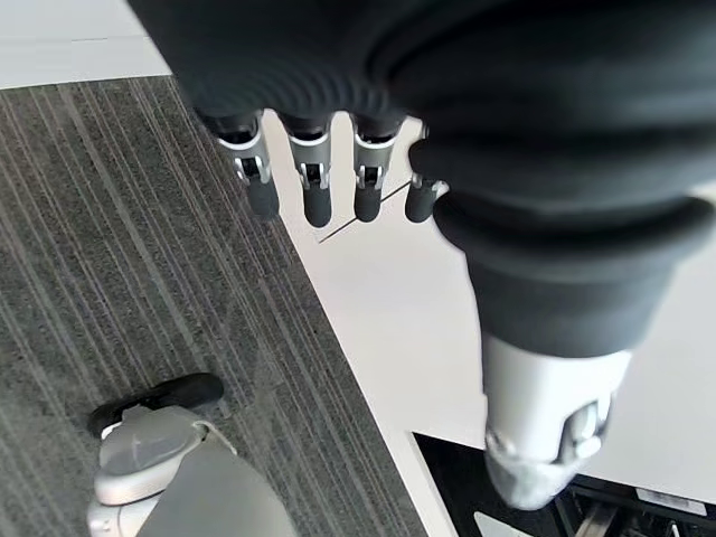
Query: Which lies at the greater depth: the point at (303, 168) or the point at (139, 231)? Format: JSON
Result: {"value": "point at (139, 231)"}
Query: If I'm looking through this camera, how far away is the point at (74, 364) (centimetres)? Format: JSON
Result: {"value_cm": 51.7}
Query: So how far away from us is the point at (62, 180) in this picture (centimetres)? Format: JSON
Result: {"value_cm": 54.2}
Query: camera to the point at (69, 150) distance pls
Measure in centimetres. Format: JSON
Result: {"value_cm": 55.4}
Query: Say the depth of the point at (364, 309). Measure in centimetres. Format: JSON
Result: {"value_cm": 63.7}
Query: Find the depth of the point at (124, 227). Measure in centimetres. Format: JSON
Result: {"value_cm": 57.8}
